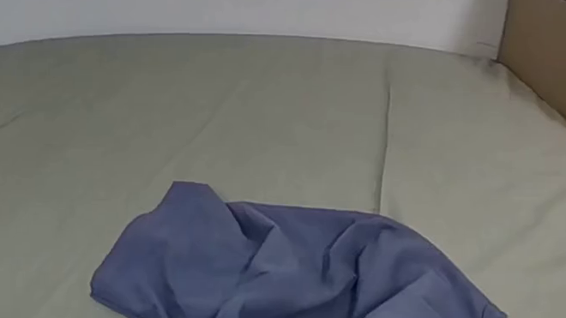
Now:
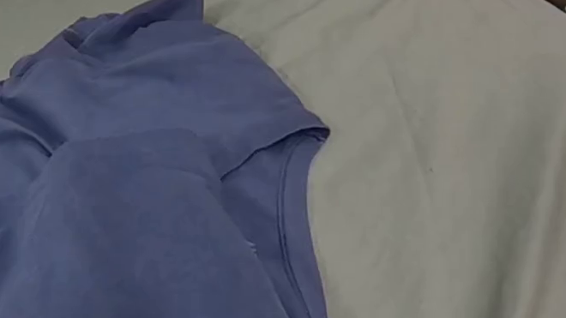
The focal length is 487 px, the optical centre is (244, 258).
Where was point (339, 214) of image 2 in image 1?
out of view
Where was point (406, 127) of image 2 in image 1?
out of view
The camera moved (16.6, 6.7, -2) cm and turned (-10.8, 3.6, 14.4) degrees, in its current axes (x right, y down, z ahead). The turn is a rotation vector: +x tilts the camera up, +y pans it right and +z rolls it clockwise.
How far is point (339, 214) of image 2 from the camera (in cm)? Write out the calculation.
In image 1: out of view, so can't triangulate
Depth by eye: about 26.4 cm
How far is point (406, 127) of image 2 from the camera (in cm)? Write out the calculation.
In image 1: out of view, so can't triangulate
Depth by eye: about 30.7 cm
